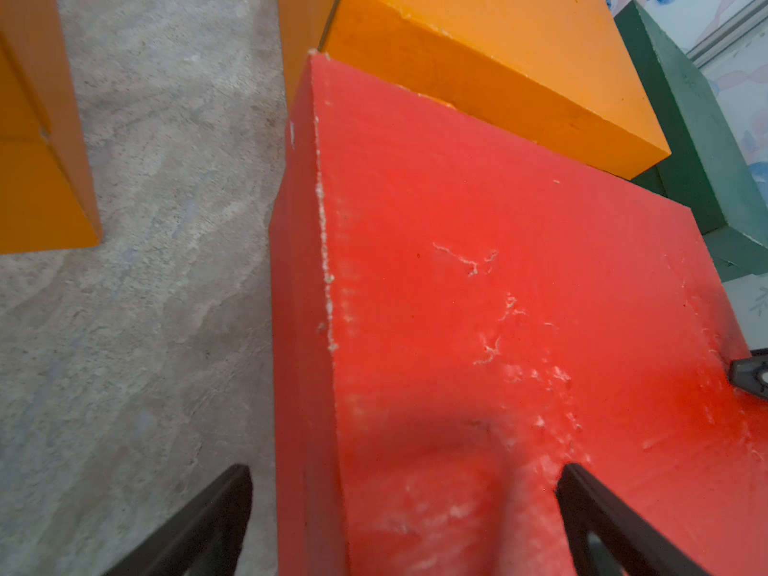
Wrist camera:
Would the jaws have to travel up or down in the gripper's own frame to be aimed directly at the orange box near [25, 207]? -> Move up.
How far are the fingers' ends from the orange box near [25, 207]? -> I'd put it at 17.1 cm.
